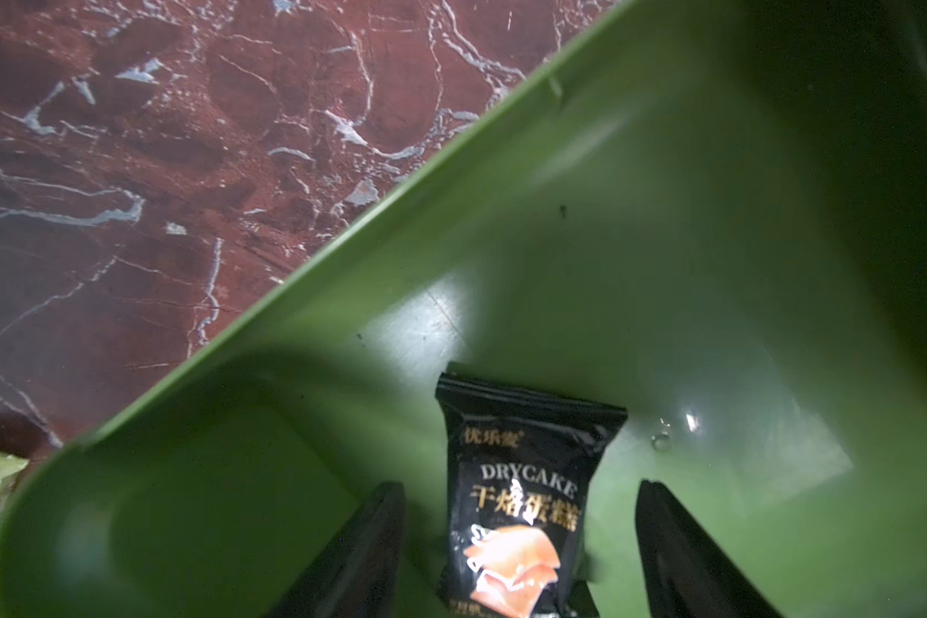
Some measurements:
> What is the current distance between the fingertips and the black packet? [cm]
1.7 cm
